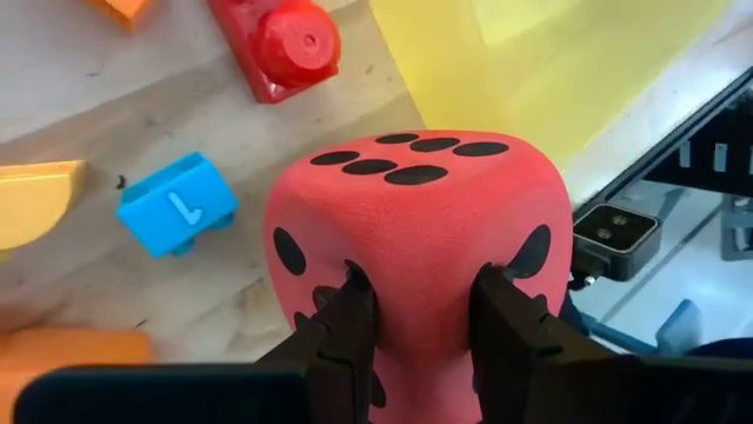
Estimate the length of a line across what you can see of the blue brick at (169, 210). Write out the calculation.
Actual size: about 3.3 cm
Edges: (133, 234), (222, 177)
Apparent size = sqrt((222 - 133)^2 + (234 - 177)^2) = 106 px
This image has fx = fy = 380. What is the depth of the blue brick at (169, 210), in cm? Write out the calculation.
Depth = focal length * actual size / apparent size = 380 * 3.3 / 106 = 11.8 cm
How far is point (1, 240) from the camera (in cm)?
10.4
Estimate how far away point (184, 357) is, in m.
0.169
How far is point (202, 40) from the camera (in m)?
0.142
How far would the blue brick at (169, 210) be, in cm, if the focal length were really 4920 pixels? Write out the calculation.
Depth = focal length * actual size / apparent size = 4920 * 3.3 / 106 = 153.2 cm
